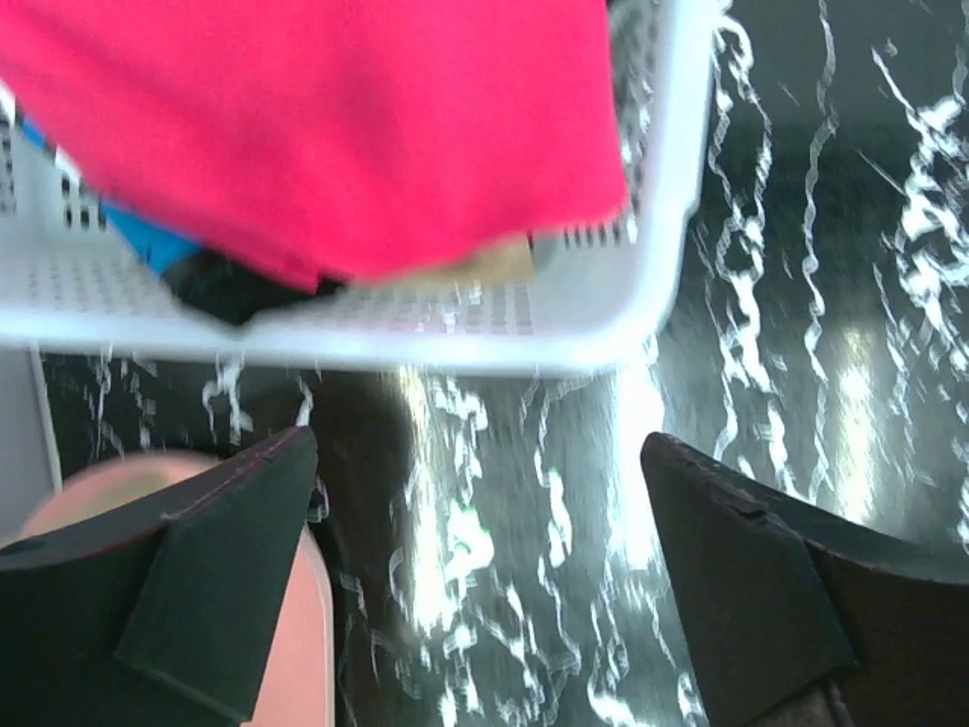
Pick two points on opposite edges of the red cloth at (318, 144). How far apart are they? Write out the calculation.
Physical size ≈ 19.7 cm
Endpoints: (59, 144), (616, 144)
Apparent size = 616 − 59 = 557 px
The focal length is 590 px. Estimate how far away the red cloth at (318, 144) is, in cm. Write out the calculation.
Distance = focal length × physical size ÷ apparent size = 590 × 19.7 ÷ 557 = 20.9 cm
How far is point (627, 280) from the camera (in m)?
0.22
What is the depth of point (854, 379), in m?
0.33
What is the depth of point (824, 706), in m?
0.07
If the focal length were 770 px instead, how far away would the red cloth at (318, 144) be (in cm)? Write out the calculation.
Distance = focal length × physical size ÷ apparent size = 770 × 19.7 ÷ 557 = 27.2 cm
